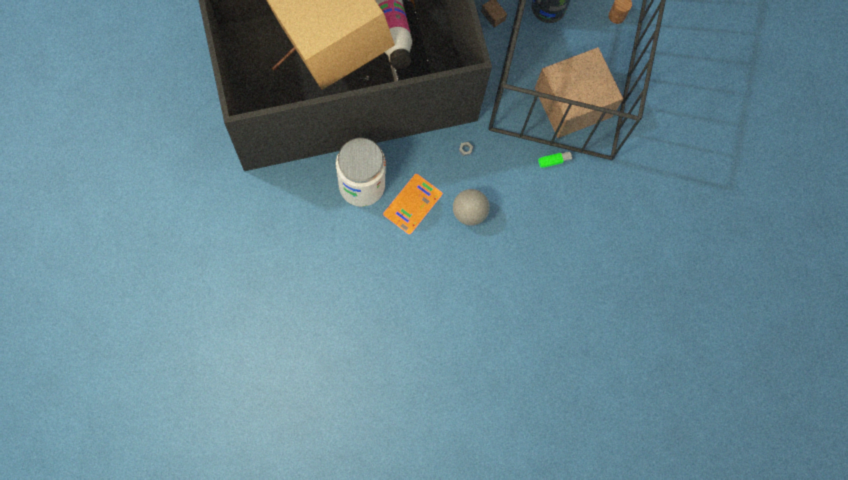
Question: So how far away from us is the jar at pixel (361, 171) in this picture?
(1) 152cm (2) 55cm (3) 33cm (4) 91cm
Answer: 1

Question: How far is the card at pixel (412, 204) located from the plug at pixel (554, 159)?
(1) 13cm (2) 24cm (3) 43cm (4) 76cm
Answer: 2

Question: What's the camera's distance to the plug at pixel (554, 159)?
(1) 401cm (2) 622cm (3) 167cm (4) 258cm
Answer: 3

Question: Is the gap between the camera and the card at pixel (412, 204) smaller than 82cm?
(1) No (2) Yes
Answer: 1

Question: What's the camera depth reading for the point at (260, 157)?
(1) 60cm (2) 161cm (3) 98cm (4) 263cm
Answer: 2

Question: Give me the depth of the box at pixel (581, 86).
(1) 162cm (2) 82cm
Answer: 1

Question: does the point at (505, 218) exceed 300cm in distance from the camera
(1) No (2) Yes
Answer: 1

